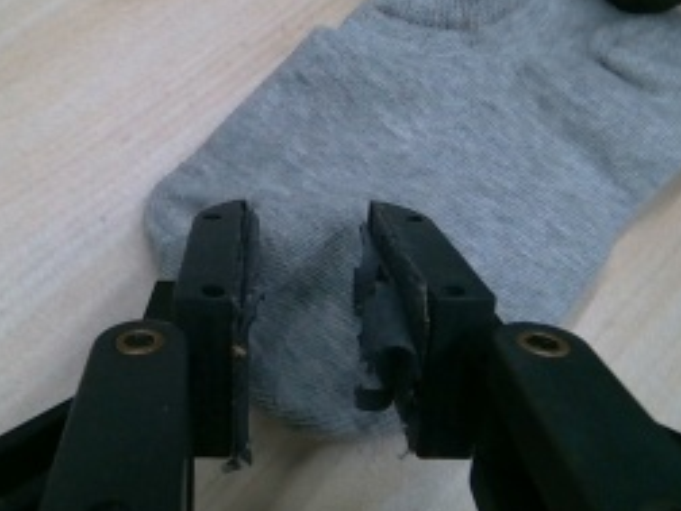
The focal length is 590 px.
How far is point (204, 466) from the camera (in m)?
0.104
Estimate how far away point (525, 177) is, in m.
0.122
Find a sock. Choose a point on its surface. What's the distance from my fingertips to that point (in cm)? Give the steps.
Where the fingertips would meet: at (309, 263), depth ≈ 11.4 cm
Sock: at (501, 106), depth ≈ 13.1 cm
Forward = object depth − fingertip depth = 13.1 − 11.4 = 1.7 cm
Right of the fingertips ≈ 4.5 cm
Down from the fingertips ≈ -3.4 cm
Straight-line distance = √(forward² + right² + down²) = √(1.7² + 4.5² + (-3.4)²) = 5.9 cm
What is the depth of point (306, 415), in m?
0.101
